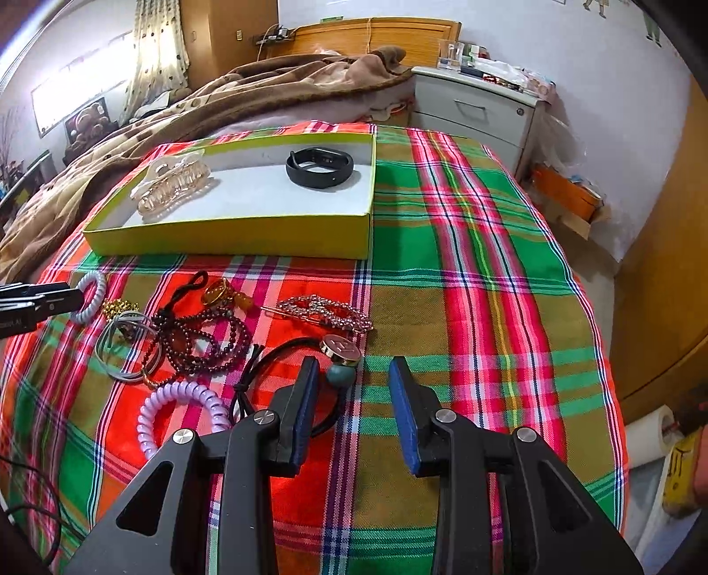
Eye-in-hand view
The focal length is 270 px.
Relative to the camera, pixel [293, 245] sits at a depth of 163 millimeters.
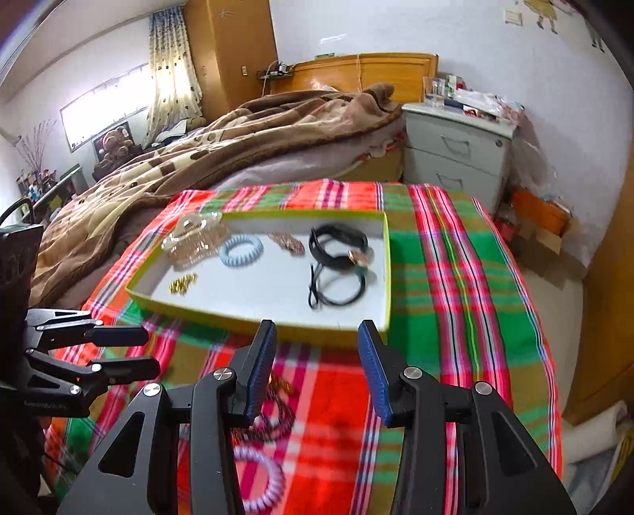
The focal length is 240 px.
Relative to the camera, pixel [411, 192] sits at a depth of 346 millimeters.
